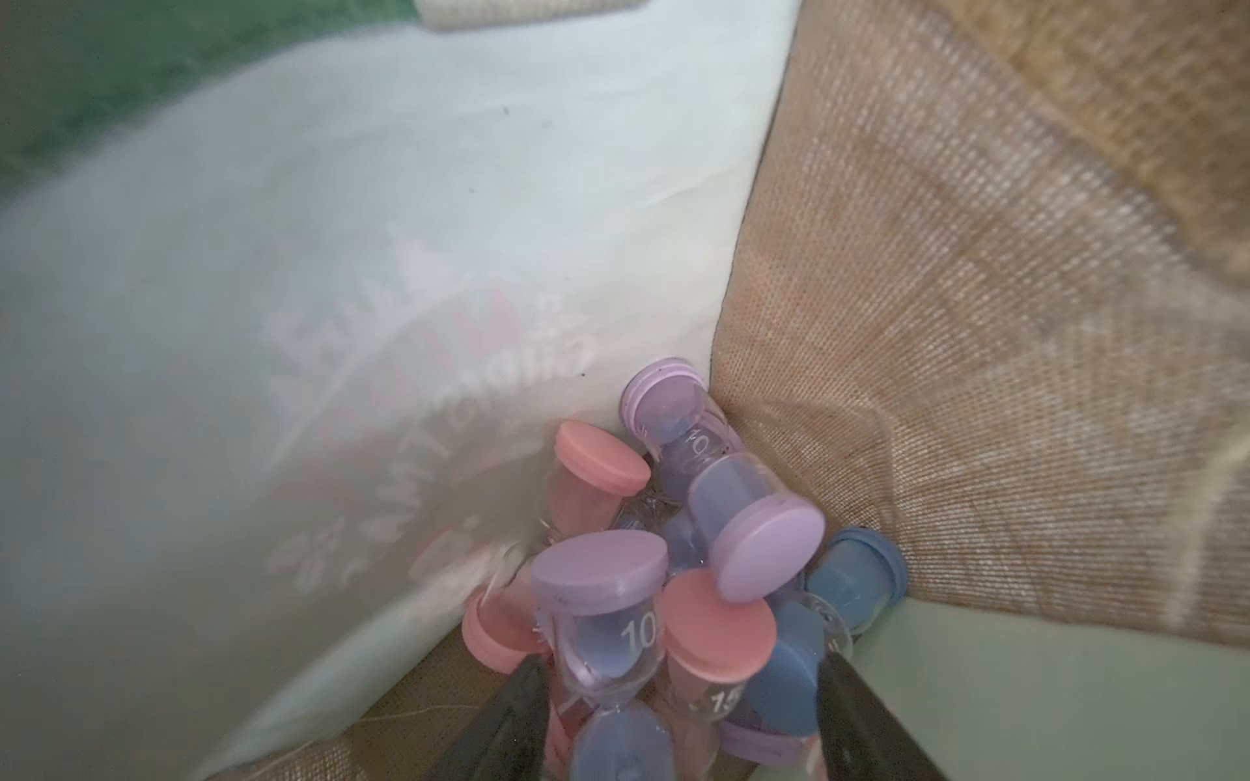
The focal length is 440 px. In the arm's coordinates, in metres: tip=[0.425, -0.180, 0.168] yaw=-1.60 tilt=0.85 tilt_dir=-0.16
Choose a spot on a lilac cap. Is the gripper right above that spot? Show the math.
Lilac cap: at (596, 573)
Spot straight below the gripper: (633, 638)
Gap right in the image: about -0.012 m
Gap up in the image: about 0.017 m
Image right, in the arm's axes = (cos(yaw), sin(yaw)) = (cos(-1.60), sin(-1.60)) = (-0.029, -1.000)
Image up, in the arm's axes = (-sin(yaw), cos(yaw)) = (1.000, -0.029)
Move = gap right * image right + gap up * image up = -0.012 * (-0.029, -1.000) + 0.017 * (1.000, -0.029) = (0.017, 0.012) m
Target = tip + move = (0.425, -0.180) + (0.017, 0.012) = (0.442, -0.168) m
Distance to move = sqrt(0.017^2 + 0.012^2) = 0.021 m
Lined up (within 0.02 m)? 0.021 >= 0.02, so no
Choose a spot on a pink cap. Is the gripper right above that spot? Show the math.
Pink cap: at (592, 453)
Spot straight below the gripper: (633, 638)
Gap right in the image: about -0.015 m
Gap up in the image: about 0.058 m
Image right, in the arm's axes = (cos(yaw), sin(yaw)) = (cos(-1.60), sin(-1.60)) = (-0.029, -1.000)
Image up, in the arm's axes = (-sin(yaw), cos(yaw)) = (1.000, -0.029)
Move = gap right * image right + gap up * image up = -0.015 * (-0.029, -1.000) + 0.058 * (1.000, -0.029) = (0.058, 0.013) m
Target = tip + move = (0.425, -0.180) + (0.058, 0.013) = (0.483, -0.167) m
Distance to move = sqrt(0.058^2 + 0.013^2) = 0.059 m
Lined up (within 0.02 m)? 0.059 >= 0.02, so no
